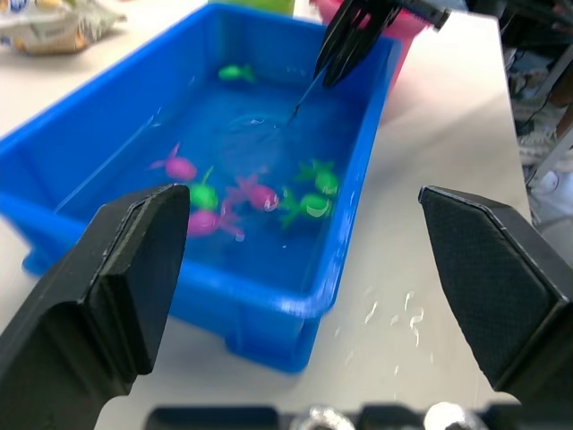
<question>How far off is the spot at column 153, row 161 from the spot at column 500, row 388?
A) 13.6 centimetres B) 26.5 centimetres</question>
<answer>B)</answer>
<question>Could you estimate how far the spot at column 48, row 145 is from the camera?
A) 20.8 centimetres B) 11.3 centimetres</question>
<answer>A)</answer>
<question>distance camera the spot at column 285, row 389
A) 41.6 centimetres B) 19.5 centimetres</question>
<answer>B)</answer>
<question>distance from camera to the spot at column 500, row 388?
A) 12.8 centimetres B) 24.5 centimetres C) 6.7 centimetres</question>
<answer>C)</answer>
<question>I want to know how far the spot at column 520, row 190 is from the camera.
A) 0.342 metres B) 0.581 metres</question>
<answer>A)</answer>
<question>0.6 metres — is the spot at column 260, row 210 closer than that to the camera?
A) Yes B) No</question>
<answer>A)</answer>
